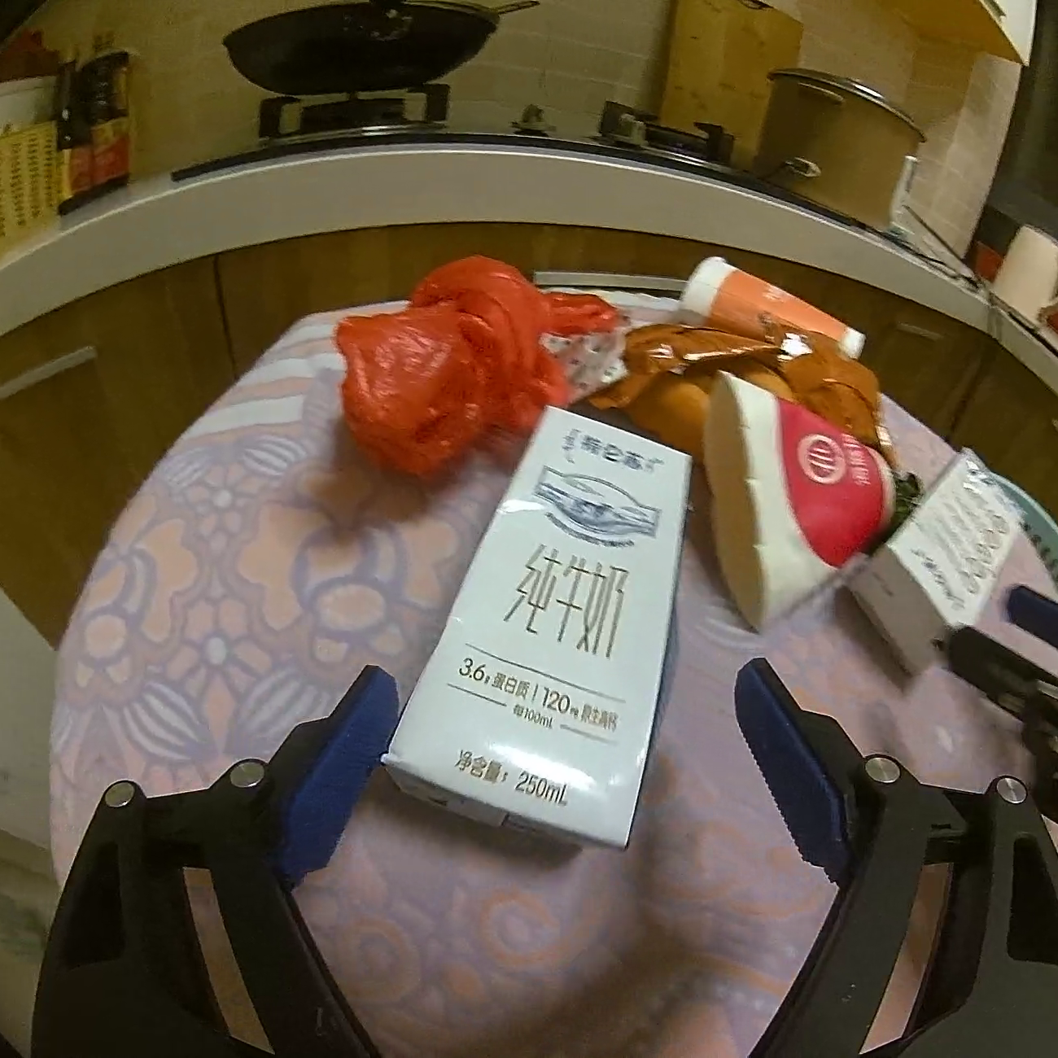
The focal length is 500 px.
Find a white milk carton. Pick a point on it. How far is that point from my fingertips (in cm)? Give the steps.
Where the fingertips would meet: pixel (568, 668), depth ~ 13.1 cm
White milk carton: pixel (561, 603), depth ~ 11.9 cm
Ahead = object depth - fingertip depth = 11.9 - 13.1 = -1.2 cm
Right of the fingertips ~ -0.2 cm
Down from the fingertips ~ -1.9 cm
Straight-line distance = sqrt(ahead**2 + right**2 + down**2) = sqrt((-1.2)**2 + (-0.2)**2 + (-1.9)**2) = 2.3 cm
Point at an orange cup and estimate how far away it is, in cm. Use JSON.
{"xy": [765, 306], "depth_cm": 27.3}
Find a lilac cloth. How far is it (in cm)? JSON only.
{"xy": [187, 586], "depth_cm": 13.4}
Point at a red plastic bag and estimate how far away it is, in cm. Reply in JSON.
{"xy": [439, 382], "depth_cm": 14.0}
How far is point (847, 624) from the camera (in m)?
0.18
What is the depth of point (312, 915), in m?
0.09
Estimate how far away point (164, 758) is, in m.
0.10
